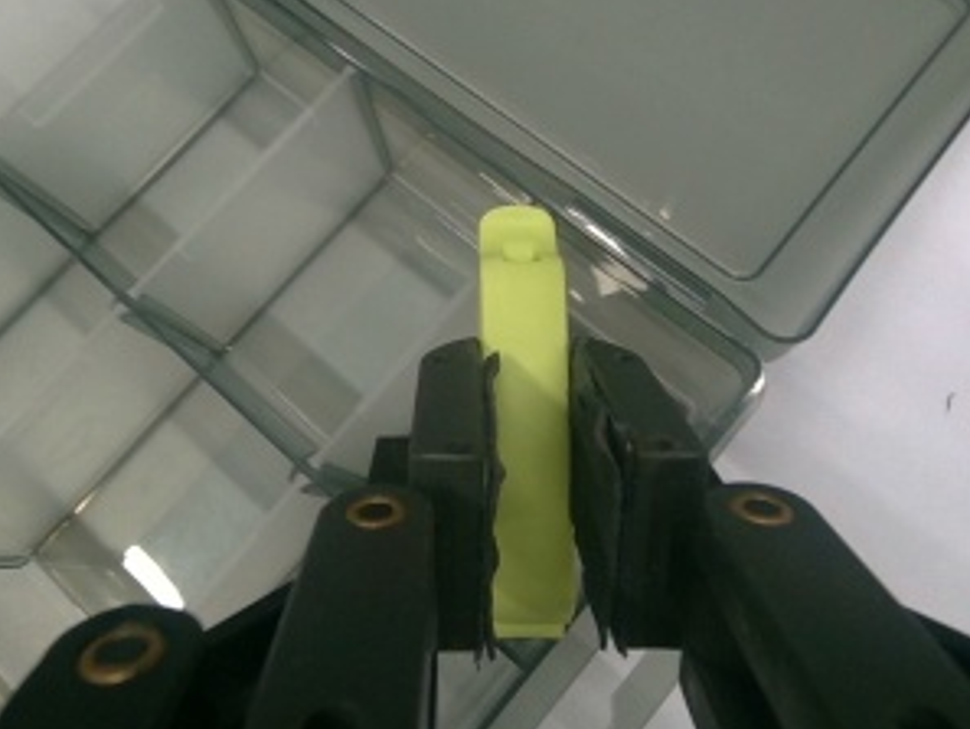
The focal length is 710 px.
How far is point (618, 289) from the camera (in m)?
0.164
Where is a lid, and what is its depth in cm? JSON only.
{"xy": [739, 99], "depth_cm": 17.2}
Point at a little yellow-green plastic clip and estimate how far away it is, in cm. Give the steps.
Location: (524, 335)
Opposite edges: (519, 206), (536, 634)
Span in pixels = √((536 − 519)² + (634 − 206)²) = 428 px
Physical span ≈ 5.5 cm
Distance = focal length × physical span / span in pixels = 710 × 5.5 / 428 = 9.1 cm
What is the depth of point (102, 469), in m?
0.162
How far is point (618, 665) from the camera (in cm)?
14.9
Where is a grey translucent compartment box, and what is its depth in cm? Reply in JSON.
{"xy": [145, 184], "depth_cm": 18.2}
